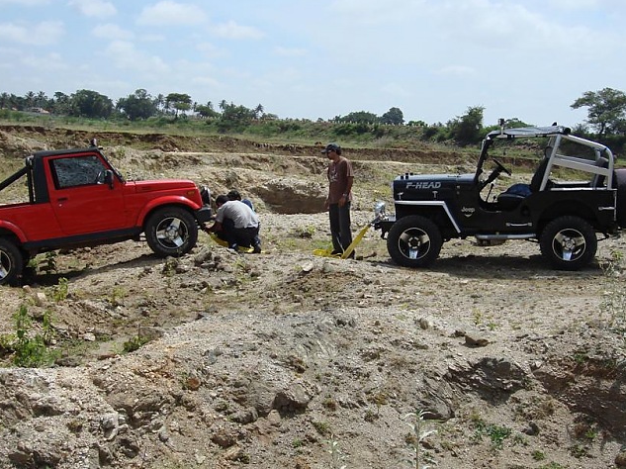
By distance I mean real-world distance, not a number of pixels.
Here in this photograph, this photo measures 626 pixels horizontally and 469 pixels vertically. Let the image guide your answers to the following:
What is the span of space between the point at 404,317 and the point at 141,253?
19.6 feet

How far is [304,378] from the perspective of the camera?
620cm

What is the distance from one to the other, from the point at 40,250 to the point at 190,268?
97.6 inches

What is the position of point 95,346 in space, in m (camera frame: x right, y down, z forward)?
(-2.30, 1.19, 7.31)

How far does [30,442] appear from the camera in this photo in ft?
15.9

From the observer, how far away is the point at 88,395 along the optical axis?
5429 millimetres

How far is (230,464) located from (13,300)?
445 centimetres

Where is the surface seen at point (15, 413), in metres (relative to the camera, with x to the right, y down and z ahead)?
(-2.18, 1.31, 5.06)

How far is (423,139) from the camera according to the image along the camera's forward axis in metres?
48.3

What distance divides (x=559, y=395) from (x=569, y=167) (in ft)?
17.8

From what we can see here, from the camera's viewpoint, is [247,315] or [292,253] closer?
[247,315]

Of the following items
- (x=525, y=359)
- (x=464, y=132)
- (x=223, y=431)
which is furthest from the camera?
(x=464, y=132)

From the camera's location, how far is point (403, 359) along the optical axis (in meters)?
6.56

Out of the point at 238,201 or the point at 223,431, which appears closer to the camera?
the point at 223,431

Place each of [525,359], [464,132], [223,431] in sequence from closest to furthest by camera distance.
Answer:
[223,431]
[525,359]
[464,132]

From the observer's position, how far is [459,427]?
605cm

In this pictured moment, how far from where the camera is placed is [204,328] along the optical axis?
277 inches

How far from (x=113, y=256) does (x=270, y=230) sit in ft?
14.1

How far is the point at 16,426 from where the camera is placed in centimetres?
497

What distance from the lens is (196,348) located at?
6.29 metres

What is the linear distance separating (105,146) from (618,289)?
18.6m

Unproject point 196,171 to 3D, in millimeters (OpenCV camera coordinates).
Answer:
(-3682, -1982, 21801)

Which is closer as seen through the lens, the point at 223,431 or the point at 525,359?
the point at 223,431
